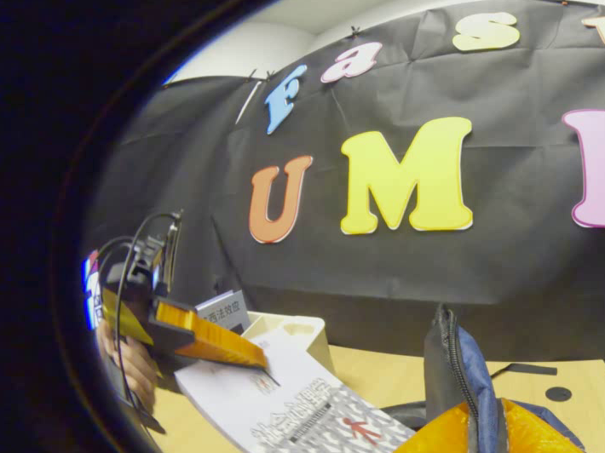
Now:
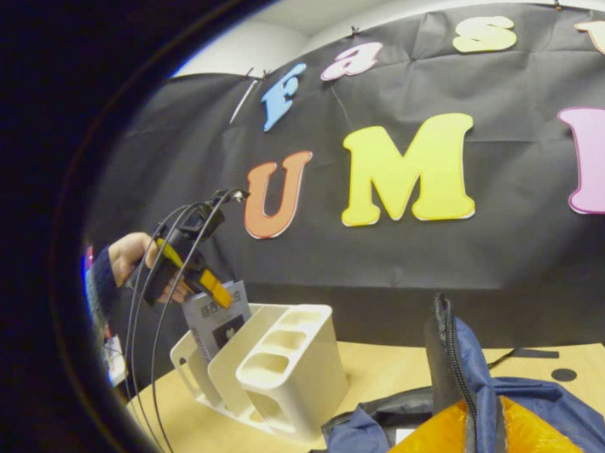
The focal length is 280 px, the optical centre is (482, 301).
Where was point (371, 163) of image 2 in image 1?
[368, 170]
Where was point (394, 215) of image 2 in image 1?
[392, 224]
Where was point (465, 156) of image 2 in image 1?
[463, 163]
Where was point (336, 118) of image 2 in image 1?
[335, 122]
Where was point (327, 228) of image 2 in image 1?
[327, 235]
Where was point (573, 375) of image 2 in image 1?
[568, 394]
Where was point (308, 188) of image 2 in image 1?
[308, 194]
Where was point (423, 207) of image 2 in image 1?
[420, 216]
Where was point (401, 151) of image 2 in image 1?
[398, 158]
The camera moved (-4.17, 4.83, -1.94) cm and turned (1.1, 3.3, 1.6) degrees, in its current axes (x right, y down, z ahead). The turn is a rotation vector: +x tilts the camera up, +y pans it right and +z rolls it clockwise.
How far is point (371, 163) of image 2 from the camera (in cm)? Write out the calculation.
Match in image 1: (368, 170)
Lens distortion: too large to triangulate
Estimated depth ≈ 59.4 cm
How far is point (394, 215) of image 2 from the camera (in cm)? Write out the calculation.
Match in image 1: (392, 224)
Lens distortion: too large to triangulate
Estimated depth ≈ 61.8 cm
